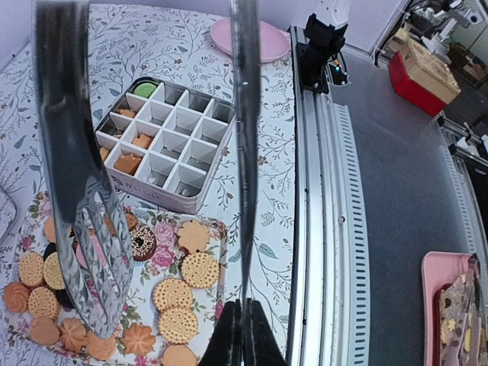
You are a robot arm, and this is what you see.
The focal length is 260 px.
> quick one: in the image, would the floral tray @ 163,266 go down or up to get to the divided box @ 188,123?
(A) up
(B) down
A
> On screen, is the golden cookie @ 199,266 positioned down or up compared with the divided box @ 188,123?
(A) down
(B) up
A
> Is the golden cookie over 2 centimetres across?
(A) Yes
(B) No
A
